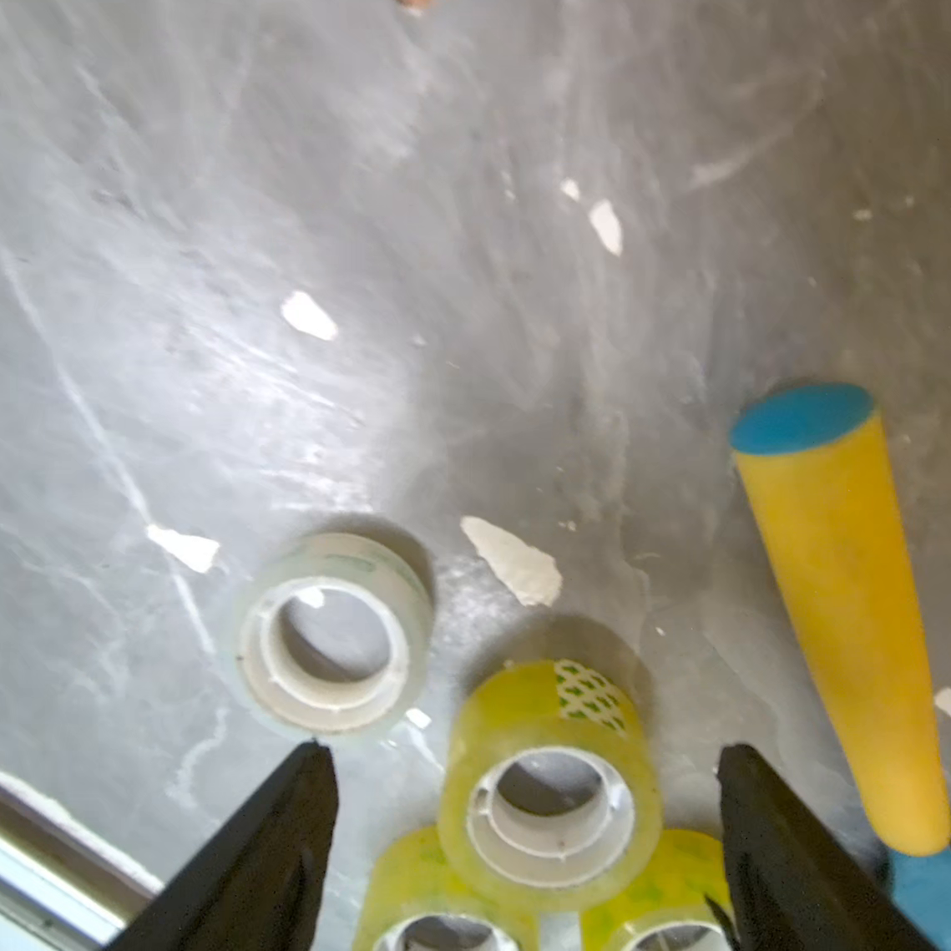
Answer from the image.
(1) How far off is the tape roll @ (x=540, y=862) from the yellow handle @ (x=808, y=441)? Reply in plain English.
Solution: Best guess: 4.3 inches.
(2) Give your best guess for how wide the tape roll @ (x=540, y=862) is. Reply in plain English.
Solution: Around 1.8 inches across.
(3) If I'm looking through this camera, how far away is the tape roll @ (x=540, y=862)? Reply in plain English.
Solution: The camera is 5.2 inches from the tape roll @ (x=540, y=862).
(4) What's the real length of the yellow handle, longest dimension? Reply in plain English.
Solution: Around 4.0 inches long.
